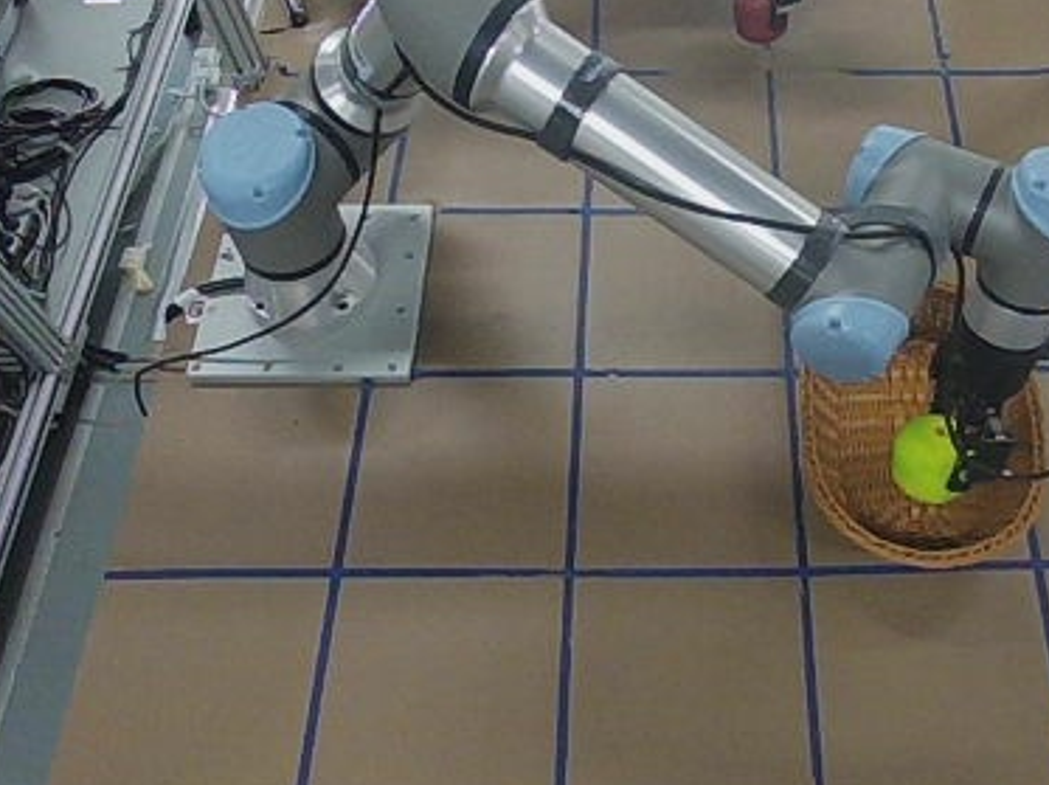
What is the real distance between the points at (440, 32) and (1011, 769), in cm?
79.7
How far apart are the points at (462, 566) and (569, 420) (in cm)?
20.0
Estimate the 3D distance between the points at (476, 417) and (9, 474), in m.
1.208
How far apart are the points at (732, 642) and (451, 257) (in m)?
0.585
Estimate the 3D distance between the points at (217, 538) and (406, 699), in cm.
27.5
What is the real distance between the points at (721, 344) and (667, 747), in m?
0.459
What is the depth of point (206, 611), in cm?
104.7
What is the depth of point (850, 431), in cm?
112.2
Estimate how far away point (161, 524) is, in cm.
109.1
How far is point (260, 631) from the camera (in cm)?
103.5
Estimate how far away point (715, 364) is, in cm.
119.0
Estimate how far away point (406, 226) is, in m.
1.277
